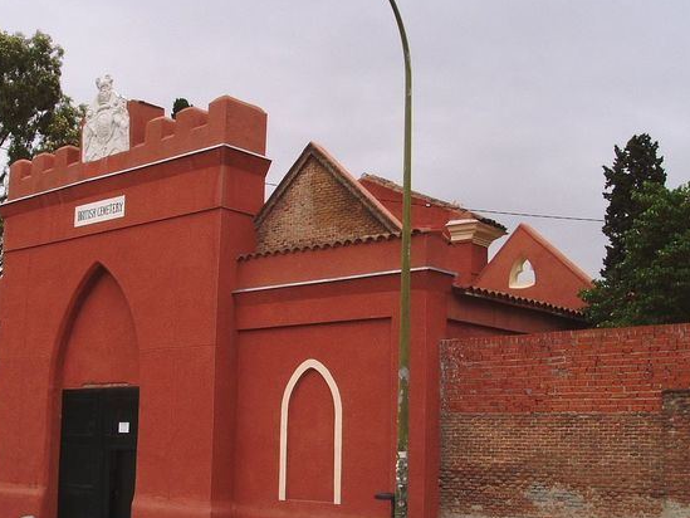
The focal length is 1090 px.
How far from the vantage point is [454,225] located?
20.9 metres

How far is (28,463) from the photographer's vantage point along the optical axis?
2094 centimetres

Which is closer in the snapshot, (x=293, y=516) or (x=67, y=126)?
(x=293, y=516)

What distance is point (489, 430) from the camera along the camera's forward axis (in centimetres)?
1510

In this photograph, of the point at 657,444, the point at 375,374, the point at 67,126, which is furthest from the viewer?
the point at 67,126

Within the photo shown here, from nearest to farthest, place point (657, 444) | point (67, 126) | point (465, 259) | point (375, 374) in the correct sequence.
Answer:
point (657, 444) → point (375, 374) → point (465, 259) → point (67, 126)

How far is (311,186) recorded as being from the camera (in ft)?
59.5

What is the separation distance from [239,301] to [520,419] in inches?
216

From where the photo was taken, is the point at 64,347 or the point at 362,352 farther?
the point at 64,347

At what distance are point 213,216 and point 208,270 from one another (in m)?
0.91

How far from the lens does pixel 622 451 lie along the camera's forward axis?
13687 mm

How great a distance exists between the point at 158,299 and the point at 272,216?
248cm

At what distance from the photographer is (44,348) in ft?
69.6

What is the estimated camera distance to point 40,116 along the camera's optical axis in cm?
3571

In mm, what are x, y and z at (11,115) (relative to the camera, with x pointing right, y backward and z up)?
(-10756, -34899, 4652)

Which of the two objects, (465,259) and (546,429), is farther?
(465,259)

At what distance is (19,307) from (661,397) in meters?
13.7

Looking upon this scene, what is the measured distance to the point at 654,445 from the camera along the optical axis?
13.4 meters

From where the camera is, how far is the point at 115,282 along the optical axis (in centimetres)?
2047

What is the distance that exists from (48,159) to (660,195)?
11895 mm

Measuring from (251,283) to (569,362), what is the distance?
228 inches

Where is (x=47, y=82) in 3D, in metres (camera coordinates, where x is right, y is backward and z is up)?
(-9.71, -35.30, 5.76)

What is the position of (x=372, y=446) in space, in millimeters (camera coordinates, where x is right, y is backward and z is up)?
(405, -16009, -2759)
